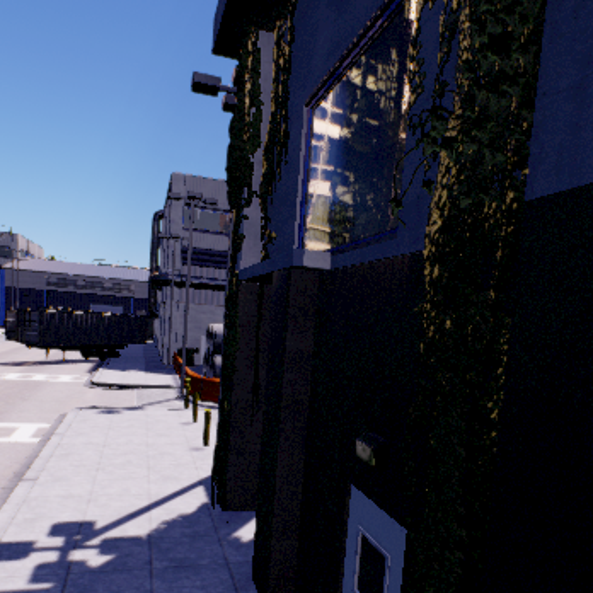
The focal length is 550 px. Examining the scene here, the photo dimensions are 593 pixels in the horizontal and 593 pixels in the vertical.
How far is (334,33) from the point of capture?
8137 mm

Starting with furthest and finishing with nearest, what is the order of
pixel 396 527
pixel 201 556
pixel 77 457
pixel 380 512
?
pixel 77 457, pixel 201 556, pixel 380 512, pixel 396 527

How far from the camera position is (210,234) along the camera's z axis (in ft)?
151

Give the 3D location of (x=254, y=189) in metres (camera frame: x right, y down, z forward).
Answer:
(-0.82, -2.10, 11.74)

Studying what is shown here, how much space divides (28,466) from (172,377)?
20556 millimetres

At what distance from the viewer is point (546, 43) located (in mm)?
2870

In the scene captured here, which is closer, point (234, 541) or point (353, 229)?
point (353, 229)

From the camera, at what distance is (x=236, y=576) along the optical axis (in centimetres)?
839

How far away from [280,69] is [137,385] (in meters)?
22.9

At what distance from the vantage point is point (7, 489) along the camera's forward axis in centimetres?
1251

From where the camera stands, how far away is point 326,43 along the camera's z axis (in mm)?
8506

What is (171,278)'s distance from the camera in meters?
43.5

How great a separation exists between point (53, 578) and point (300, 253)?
622cm

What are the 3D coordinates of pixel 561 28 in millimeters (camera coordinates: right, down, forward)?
(1284, -1266, 2774)

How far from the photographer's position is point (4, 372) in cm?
3358

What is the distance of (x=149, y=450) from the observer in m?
16.2

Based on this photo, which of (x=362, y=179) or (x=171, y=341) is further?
(x=171, y=341)

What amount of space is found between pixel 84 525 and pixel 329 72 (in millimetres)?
8999

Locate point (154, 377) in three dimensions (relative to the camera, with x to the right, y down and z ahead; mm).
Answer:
(-8820, 5245, 34298)

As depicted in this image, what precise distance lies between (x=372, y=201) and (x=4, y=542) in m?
8.46

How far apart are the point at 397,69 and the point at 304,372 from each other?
13.0 ft

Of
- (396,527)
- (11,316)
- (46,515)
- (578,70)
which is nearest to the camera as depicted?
(578,70)

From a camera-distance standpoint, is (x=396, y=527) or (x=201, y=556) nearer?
(x=396, y=527)
